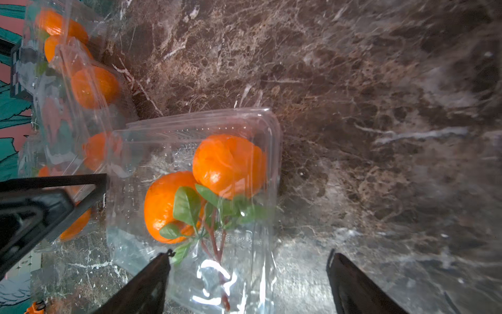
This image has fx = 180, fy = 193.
### How far is the container at [159, 156] in front of your fingers, counting only the direction they point? Answer in cm. Format: JSON
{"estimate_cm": 15.6}

### What lateral correction lines the TCP up with the container at [159, 156]? Answer in cm. Format: JSON Positive means left.
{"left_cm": 12.4}

### Lateral offset direction of the orange at [107, 83] relative to the TCP: left or right? Format: JSON
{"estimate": "left"}

